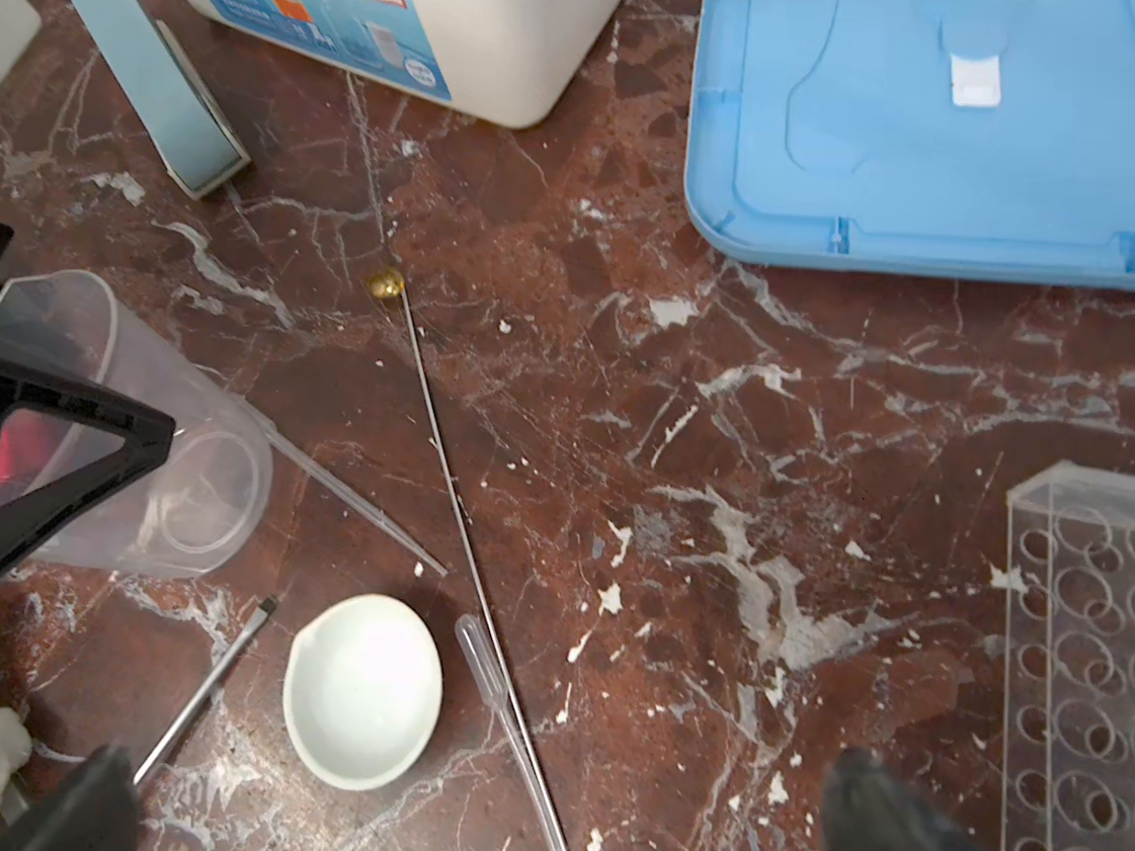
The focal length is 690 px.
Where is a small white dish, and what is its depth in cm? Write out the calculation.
Position in the image: (363, 667)
Endpoints: (282, 692), (440, 692)
Span in pixels = 440 − 282 = 158 px
Real span ≈ 6.5 cm
Distance from the camera = focal length × real span ÷ span in pixels = 690 × 6.5 ÷ 158 = 28.4 cm
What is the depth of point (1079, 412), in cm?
26.2
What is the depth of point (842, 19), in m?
0.340
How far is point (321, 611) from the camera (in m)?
0.304
